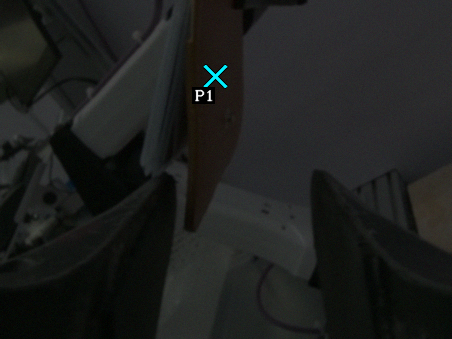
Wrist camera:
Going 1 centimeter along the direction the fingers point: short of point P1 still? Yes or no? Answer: Yes
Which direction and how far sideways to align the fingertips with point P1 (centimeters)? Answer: Left by 0.9 centimeters
